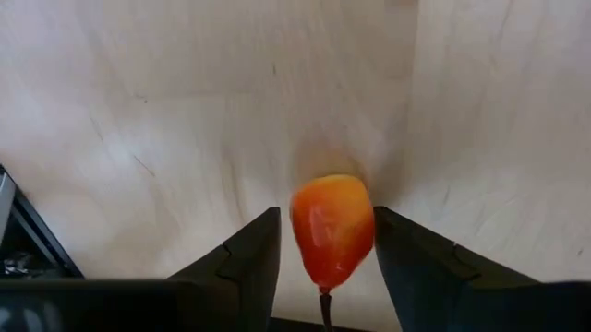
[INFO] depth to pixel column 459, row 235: 11 centimeters
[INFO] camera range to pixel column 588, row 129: 8 centimeters
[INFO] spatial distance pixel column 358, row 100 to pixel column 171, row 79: 6 centimeters
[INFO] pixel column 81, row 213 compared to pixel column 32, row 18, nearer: pixel column 32, row 18
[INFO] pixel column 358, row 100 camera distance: 9 centimeters
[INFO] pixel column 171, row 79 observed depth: 10 centimeters
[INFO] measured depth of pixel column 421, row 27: 8 centimeters
